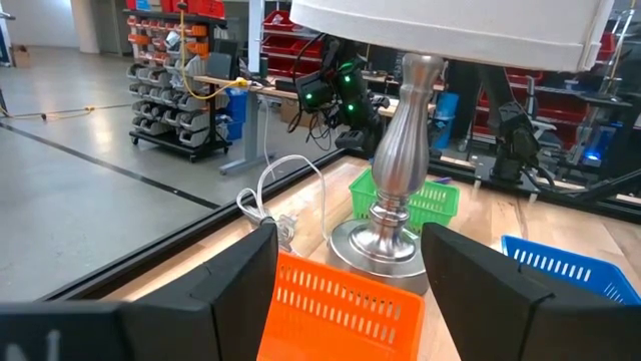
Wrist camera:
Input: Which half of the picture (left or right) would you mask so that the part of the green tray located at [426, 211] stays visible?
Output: Left.
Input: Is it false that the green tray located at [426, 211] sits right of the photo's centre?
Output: No.
